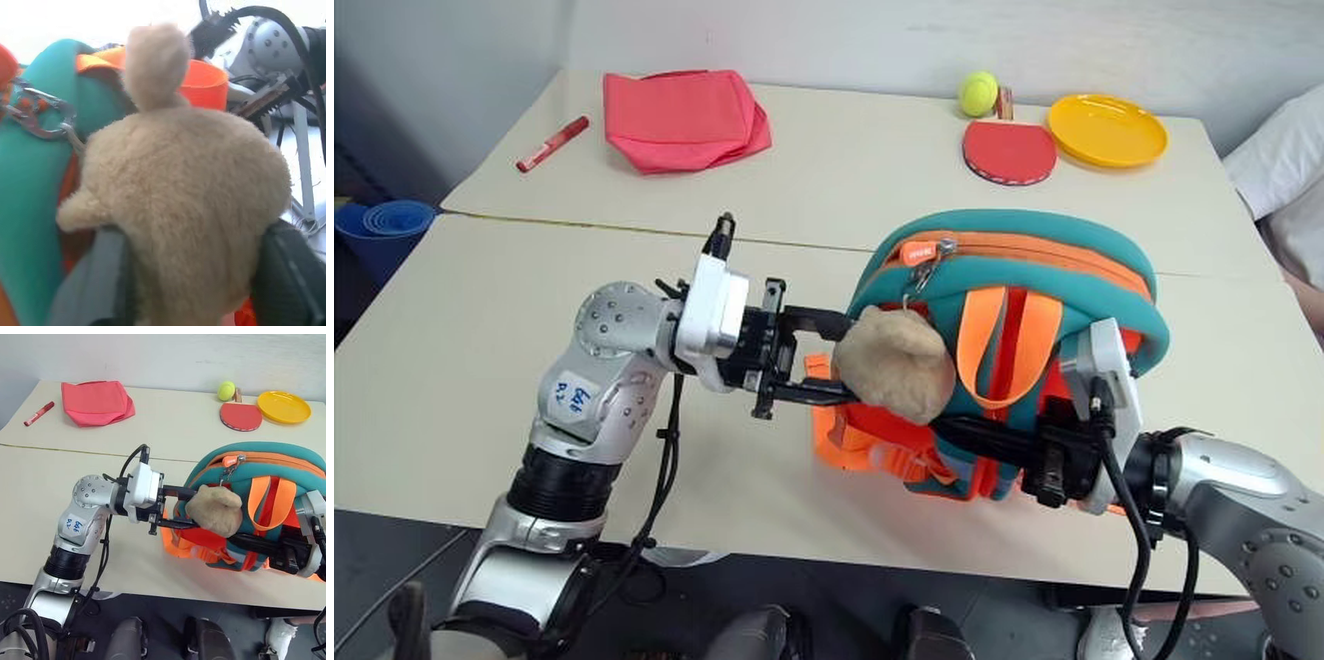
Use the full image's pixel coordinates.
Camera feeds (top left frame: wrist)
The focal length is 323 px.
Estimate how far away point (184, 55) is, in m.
0.084
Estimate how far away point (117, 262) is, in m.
0.071
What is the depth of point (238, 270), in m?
0.082
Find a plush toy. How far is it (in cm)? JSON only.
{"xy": [192, 212], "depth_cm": 7.7}
